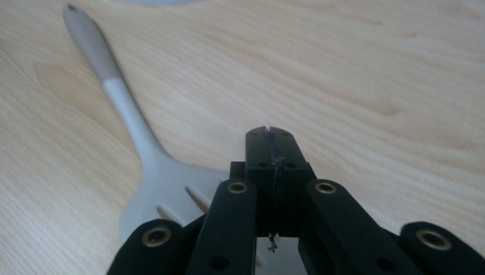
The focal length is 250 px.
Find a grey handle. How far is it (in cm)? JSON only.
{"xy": [82, 29], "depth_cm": 24.1}
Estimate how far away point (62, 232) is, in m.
0.145
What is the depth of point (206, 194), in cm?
15.1
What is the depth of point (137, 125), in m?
0.181
